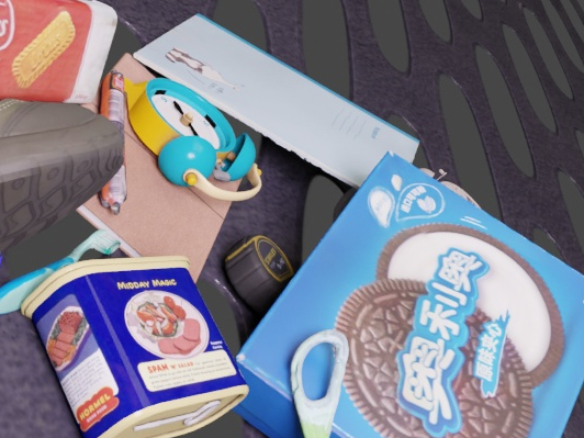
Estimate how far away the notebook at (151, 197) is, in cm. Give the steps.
Endpoints: (136, 59), (94, 226)
Actual size ~ 13.2 cm
Apparent size = sqrt((136 - 94)**2 + (226 - 59)**2) = 172 px
Focal length ~ 1010 px
Depth = focal length * actual size / apparent size = 1010 * 13.2 / 172 = 77.5 cm
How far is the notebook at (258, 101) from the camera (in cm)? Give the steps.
Endpoints: (175, 25), (411, 162)
Actual size ~ 24.7 cm
Apparent size = sqrt((411 - 175)**2 + (162 - 25)**2) = 273 px
Depth = focal length * actual size / apparent size = 1010 * 24.7 / 273 = 91.4 cm
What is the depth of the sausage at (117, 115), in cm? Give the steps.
Endpoints: (112, 70), (112, 214)
Actual size ~ 10.4 cm
Apparent size = 214 - 70 = 144 px
Depth = focal length * actual size / apparent size = 1010 * 10.4 / 144 = 72.9 cm
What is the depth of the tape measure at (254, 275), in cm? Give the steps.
Endpoints: (233, 247), (280, 294)
Actual size ~ 4.9 cm
Apparent size = sqrt((280 - 233)**2 + (294 - 247)**2) = 66 px
Depth = focal length * actual size / apparent size = 1010 * 4.9 / 66 = 75.0 cm
